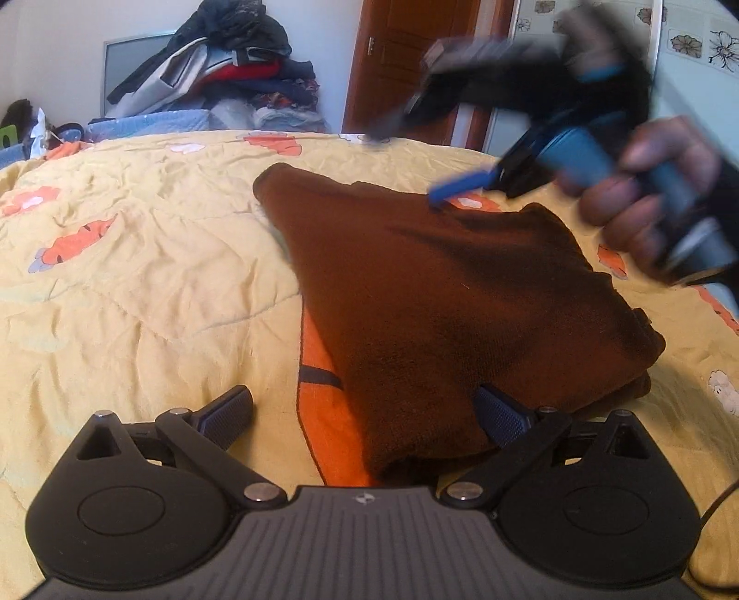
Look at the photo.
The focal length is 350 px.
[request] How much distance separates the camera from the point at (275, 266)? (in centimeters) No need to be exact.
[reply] 23
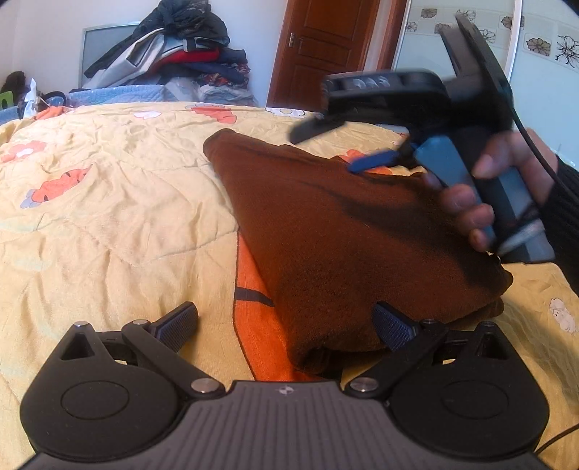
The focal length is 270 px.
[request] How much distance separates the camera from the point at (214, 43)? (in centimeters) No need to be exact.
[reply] 143
